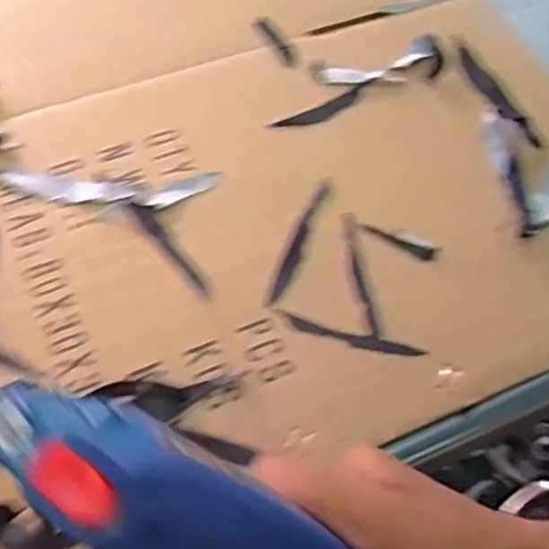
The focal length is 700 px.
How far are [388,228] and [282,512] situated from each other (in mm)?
262

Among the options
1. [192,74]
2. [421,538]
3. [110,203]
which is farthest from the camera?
[192,74]

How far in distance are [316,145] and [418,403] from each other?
184mm

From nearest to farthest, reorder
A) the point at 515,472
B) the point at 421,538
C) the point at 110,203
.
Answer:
the point at 421,538, the point at 110,203, the point at 515,472

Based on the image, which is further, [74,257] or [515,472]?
[515,472]

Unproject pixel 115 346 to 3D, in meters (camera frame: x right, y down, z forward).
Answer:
(-0.091, 0.041, 0.397)

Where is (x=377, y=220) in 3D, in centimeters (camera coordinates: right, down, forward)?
(6.6, -3.5, 45.3)

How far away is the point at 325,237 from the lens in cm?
45.1

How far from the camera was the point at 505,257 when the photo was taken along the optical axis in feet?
1.488

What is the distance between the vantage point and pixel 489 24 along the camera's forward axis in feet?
1.735

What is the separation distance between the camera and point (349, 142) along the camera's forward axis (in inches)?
18.99

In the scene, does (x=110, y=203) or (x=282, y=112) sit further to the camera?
(x=282, y=112)

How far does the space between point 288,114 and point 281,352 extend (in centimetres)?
18.7

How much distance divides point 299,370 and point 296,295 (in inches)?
1.93

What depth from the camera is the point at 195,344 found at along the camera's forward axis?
15.87 inches

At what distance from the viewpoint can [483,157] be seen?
48.2cm

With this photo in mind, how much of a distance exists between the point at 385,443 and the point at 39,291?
8.60 inches

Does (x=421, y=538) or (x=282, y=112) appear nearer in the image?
(x=421, y=538)

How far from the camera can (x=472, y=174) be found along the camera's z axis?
47.2 centimetres

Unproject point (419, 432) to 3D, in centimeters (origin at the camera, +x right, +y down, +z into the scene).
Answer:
(8.1, 8.9, 40.4)

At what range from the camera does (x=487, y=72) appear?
53.3 centimetres

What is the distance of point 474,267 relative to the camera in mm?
449

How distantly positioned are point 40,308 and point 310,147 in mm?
207
